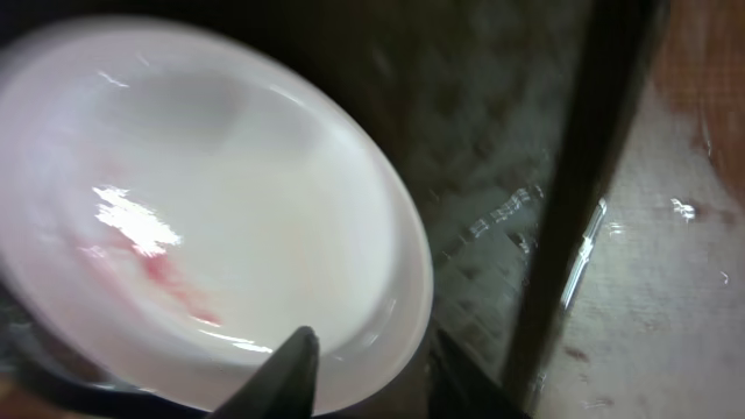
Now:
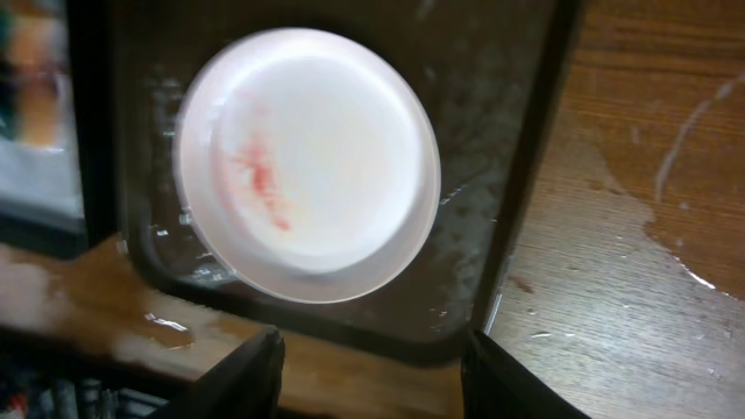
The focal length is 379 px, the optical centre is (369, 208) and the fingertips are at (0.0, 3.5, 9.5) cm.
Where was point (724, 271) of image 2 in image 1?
out of view
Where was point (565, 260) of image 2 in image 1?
[637, 318]
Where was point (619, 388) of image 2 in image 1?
out of view
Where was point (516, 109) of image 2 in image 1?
[550, 104]
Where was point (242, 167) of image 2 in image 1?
[120, 251]
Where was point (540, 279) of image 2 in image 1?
[601, 344]
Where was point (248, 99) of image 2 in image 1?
[90, 155]
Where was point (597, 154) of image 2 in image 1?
[703, 158]
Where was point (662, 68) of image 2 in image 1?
out of view
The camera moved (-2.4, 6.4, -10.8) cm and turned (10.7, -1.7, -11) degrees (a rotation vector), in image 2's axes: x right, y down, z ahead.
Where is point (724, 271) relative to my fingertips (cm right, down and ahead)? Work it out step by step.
Match in image 1: out of view, so can't triangulate
Estimated depth ≈ 23.7 cm
Right of the camera ≈ 22.5 cm
Down from the camera ≈ 4.0 cm
Offset = (right, down, depth) - fingertips = (22.5, 4.0, 23.7) - (0.0, 3.5, 9.5) = (22.5, 0.5, 14.2) cm
If I closed now, would that point be between the fingertips? no
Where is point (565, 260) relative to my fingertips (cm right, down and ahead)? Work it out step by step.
Match in image 1: (637, 318)
Lens distortion: small
Without the rotation = (637, 318) rotated by (-10.7, 1.7, 11) degrees = (644, 461)
Parallax in y = 461 - 260 = 201 px
Pixels from centre = 461 - 208 = 253 px
Depth = (focal length * move down - pixels from centre * move ahead) / parallax = (379 * 6.4 - 253 * (-10.8)) / 201 = (2425.6 - (-2732.4)) / 201 = 5158 / 201 = 25.7 cm
Right of the camera = (x - centre x) * depth / focal length = (565 - 369) * 25.7 / 379 = 13.3 cm
Down from the camera = (y - centre y) * depth / focal length = (260 - 208) * 25.7 / 379 = 3.5 cm
Offset = (right, down, depth) - fingertips = (13.3, 3.5, 25.7) - (0.0, 3.5, 9.5) = (13.3, 0.0, 16.2) cm
If I closed now, would that point be between the fingertips? no
